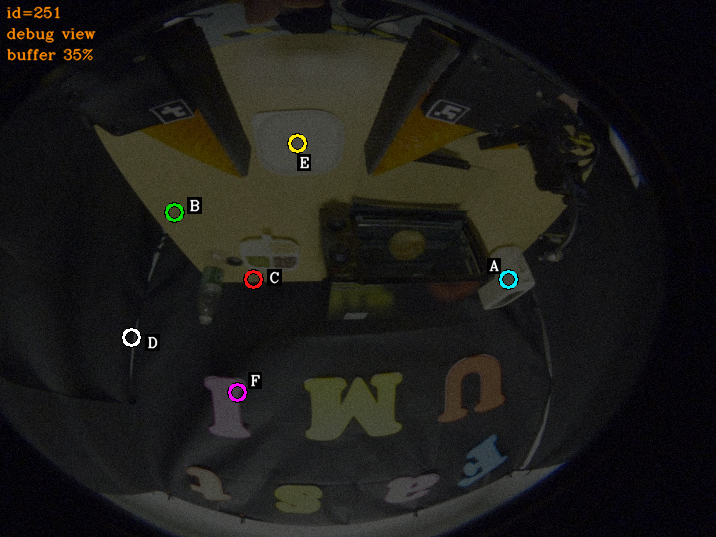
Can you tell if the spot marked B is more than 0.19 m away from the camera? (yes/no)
Yes
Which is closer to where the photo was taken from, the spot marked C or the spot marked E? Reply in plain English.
The spot marked E is closer.
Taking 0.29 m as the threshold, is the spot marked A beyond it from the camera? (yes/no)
Yes
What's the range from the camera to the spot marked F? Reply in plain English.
Estimated at 0.661 m.
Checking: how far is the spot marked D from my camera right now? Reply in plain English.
Roughly 0.590 m.
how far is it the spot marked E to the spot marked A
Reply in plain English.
It comes to 0.710 m.
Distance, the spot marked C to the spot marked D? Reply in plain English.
Estimated: 0.636 m.
